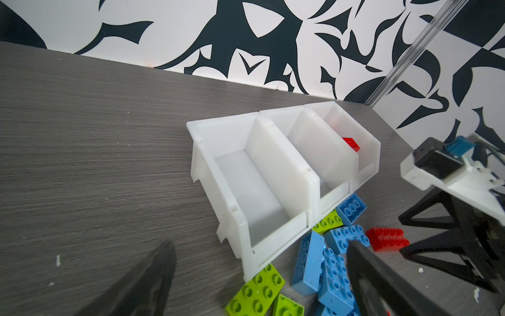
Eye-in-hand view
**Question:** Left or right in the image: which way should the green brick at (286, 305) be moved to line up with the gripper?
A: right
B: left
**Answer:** B

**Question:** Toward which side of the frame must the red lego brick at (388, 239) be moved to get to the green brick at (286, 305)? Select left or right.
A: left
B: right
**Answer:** A

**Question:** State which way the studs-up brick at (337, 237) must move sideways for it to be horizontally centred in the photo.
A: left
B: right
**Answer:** A

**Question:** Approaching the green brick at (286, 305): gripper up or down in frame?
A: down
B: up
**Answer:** A

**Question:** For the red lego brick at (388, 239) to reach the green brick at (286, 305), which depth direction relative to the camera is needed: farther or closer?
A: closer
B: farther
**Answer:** A

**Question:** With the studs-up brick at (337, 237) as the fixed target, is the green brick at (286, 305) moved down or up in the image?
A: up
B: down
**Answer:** A

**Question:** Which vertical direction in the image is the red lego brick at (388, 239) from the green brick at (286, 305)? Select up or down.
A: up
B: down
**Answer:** A

